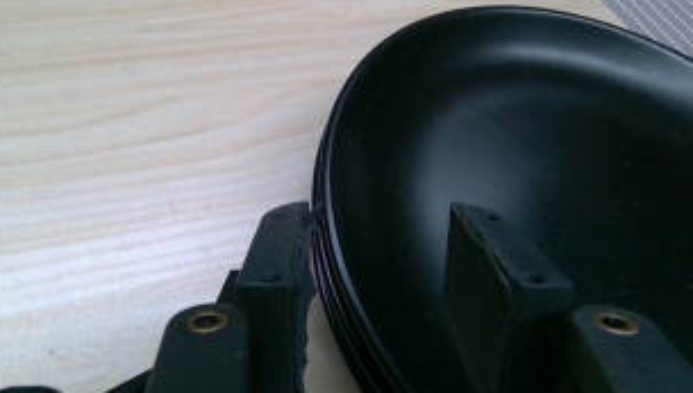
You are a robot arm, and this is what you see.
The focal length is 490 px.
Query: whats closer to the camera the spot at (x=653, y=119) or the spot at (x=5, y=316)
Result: spot at (x=5, y=316)
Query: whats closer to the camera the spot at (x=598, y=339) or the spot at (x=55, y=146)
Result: spot at (x=598, y=339)
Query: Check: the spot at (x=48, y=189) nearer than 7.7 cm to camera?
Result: no
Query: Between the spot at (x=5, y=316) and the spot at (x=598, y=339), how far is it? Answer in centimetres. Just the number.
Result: 17.2
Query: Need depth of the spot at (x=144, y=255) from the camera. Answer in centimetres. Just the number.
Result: 17.7
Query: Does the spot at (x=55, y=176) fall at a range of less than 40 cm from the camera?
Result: yes
